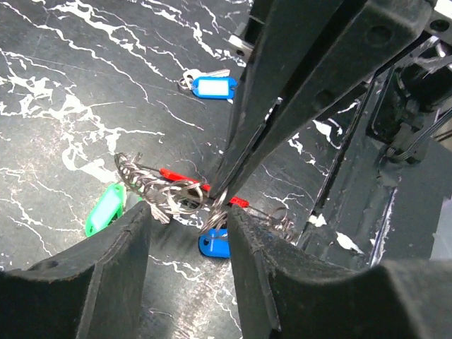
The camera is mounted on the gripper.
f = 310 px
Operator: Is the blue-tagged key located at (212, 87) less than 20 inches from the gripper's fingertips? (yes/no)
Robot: yes
